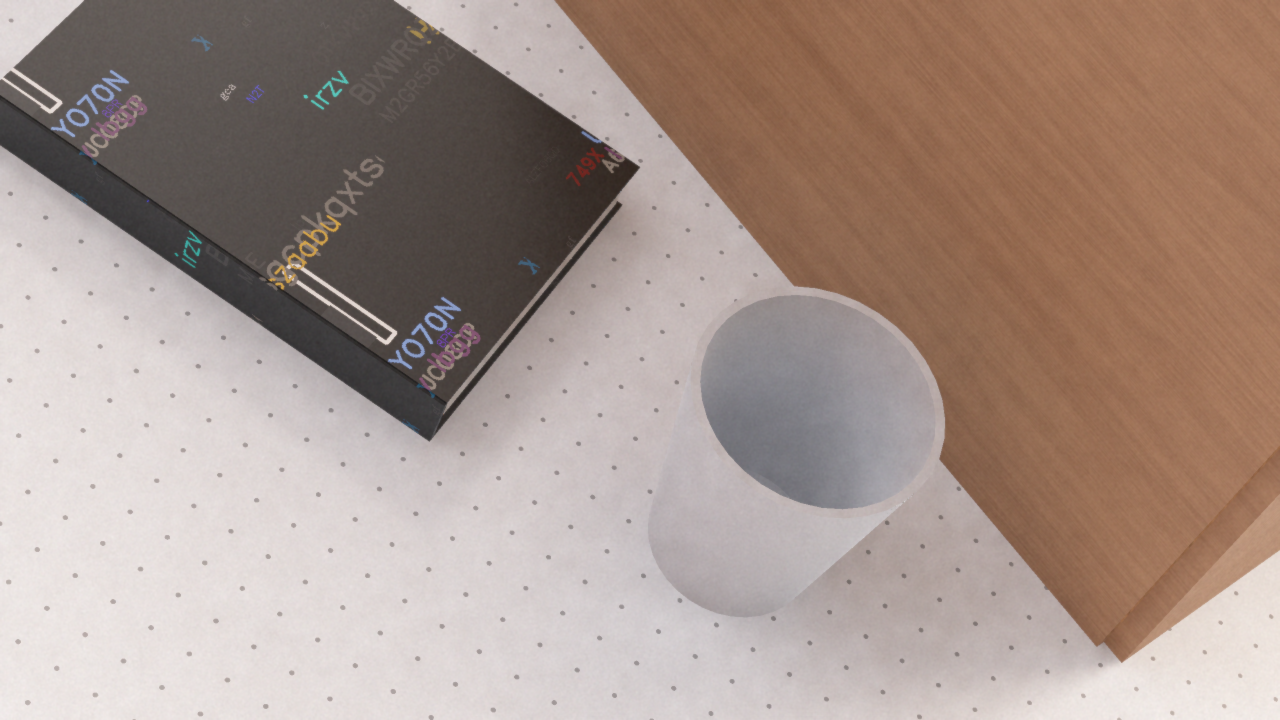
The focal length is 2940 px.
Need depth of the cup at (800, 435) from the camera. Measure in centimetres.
93.3 cm
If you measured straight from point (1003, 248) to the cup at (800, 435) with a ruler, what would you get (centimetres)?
8.9 cm
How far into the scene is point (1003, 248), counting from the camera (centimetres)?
90.5 cm
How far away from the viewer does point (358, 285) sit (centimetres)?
92.4 cm
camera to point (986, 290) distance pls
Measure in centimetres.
92.1 cm
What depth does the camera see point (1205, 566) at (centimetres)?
90.3 cm
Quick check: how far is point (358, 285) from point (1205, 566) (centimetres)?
27.7 cm
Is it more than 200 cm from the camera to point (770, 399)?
no
